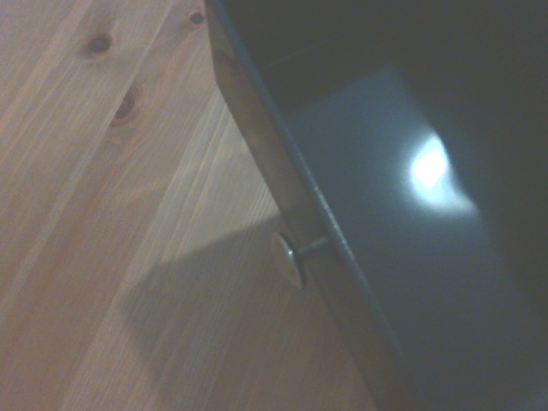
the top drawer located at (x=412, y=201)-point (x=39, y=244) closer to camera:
The top drawer located at (x=412, y=201)
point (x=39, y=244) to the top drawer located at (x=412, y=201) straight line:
19.5 cm
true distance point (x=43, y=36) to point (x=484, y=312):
29.1 cm
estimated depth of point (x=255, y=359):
29.1 cm
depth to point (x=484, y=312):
23.8 cm
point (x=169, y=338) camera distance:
29.3 cm
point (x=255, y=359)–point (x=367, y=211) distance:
10.0 cm
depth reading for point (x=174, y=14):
36.0 cm
